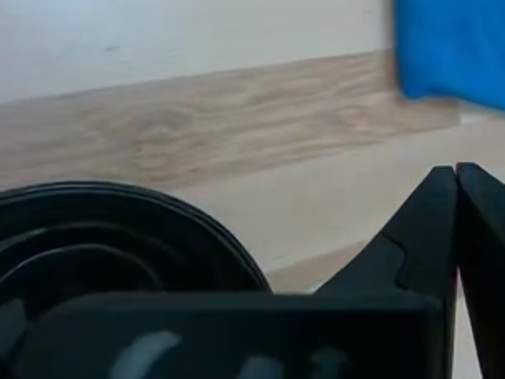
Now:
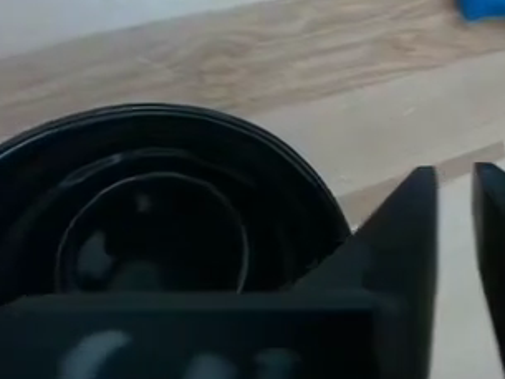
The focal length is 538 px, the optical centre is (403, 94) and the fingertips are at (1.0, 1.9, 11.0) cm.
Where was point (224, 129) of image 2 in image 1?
[158, 208]
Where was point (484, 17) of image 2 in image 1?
[424, 96]
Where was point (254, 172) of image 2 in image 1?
[186, 249]
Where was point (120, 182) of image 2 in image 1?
[42, 254]
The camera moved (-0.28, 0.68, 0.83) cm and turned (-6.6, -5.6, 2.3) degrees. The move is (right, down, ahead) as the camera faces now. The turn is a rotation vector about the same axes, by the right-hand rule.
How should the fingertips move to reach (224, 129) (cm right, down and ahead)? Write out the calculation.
In image 1: (158, 208)
Lens distortion: small
Corrected for the turn = (158, 208) rotated by (6.6, 5.6, -2.3) degrees = (226, 150)
Shift in y = 150 − 129 = 21 px
Pixels from centre = 150 − 94 = 56 px
Depth = (focal length × move down − pixels from centre × move ahead) ÷ shift = (538 × 0.68 − 56 × 0.83) ÷ 21 = (365.84 − 46.48) ÷ 21 = 319.36 ÷ 21 = 15.2 cm
Right of the camera = (x − centre x) × depth ÷ focal length = (224 − 403) × 15.2 ÷ 538 = -5.1 cm
Down from the camera = (y − centre y) × depth ÷ focal length = (129 − 94) × 15.2 ÷ 538 = 1.0 cm
From the fingertips = (right, down, depth) − fingertips = (-5.1, 1.0, 15.2) − (1.0, 1.9, 11.0) = (-6.1, -0.9, 4.2) cm
Is that point where the fingertips would close? no
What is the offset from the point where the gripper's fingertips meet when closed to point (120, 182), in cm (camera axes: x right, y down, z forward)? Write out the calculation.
In image 1: (42, 254)
Lens distortion: small, but the shift is too small to rely on once the turn is undone
Estimated depth ≈ 19.4 cm
Right of the camera = (x − centre x) × depth ÷ focal length = (120 − 403) × 19.4 ÷ 538 = -10.2 cm
Down from the camera = (y − centre y) × depth ÷ focal length = (182 − 94) × 19.4 ÷ 538 = 3.2 cm
From the fingertips = (right, down, depth) − fingertips = (-10.2, 3.2, 19.4) − (1.0, 1.9, 11.0) = (-11.2, 1.3, 8.4) cm
Is that point where the fingertips would close? no
